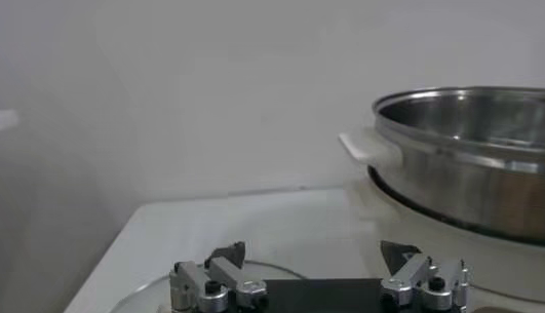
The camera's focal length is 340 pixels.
Along the optical axis, what's the offset from the point at (206, 3) to the point at (299, 187)?
10.5cm
how far away is the point at (122, 199) from the camera in this shot
69.5cm
Distance from the point at (505, 139) to the point at (122, 199)?
67.7cm
The point at (505, 139) — depth?
44.1cm
The point at (475, 256) further away than the point at (236, 113)?
no
